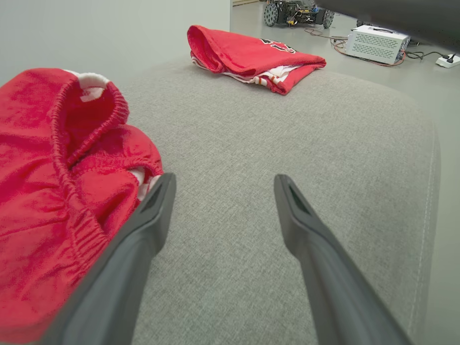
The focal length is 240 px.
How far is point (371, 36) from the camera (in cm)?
154.5
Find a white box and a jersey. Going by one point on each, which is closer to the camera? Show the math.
White box: at (378, 43), depth ≈ 154.4 cm
Jersey: at (252, 54), depth ≈ 41.8 cm
Depths: 41.8 < 154.4
Closer: jersey
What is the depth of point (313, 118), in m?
0.300
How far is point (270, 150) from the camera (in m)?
0.246
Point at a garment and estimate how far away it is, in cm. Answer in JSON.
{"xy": [5, 197], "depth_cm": 13.4}
